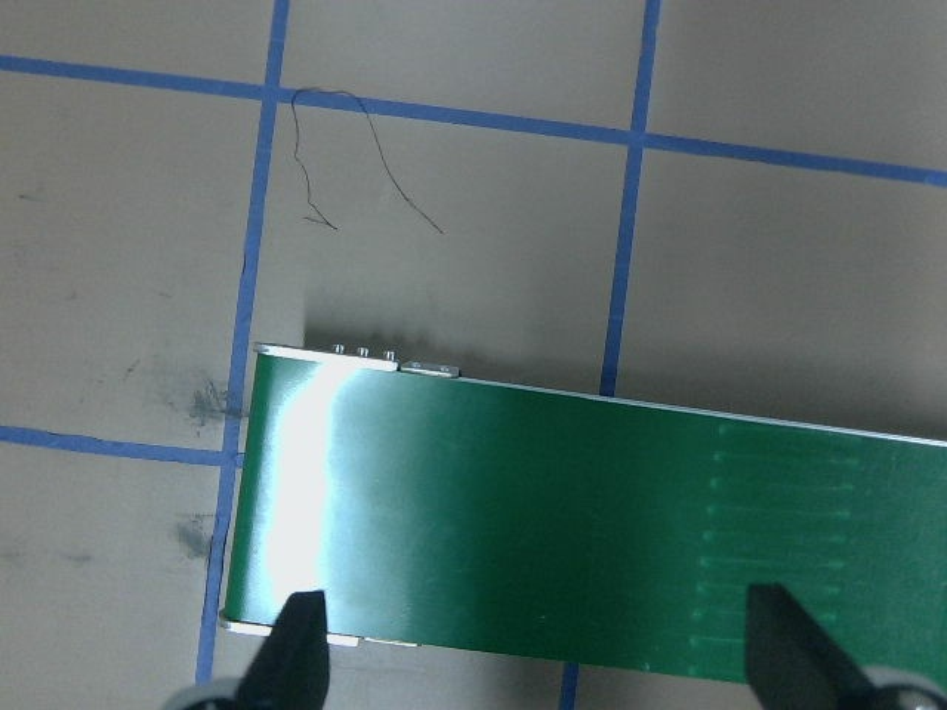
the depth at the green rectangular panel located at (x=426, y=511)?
15.2 inches

